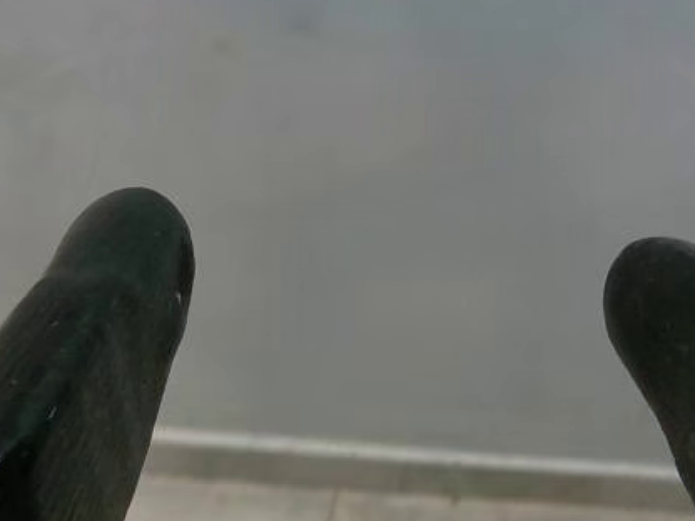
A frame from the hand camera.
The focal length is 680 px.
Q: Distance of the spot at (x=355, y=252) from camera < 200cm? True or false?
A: True.
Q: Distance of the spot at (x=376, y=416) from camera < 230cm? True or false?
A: True.
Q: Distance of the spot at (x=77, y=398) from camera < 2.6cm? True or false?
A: False.
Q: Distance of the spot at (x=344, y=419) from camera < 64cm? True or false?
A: False.
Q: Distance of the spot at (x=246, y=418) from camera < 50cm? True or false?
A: False.
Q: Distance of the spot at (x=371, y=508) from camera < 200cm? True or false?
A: True.
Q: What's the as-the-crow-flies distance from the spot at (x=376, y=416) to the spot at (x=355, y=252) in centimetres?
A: 25.6
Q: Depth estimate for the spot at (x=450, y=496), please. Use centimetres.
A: 97.9
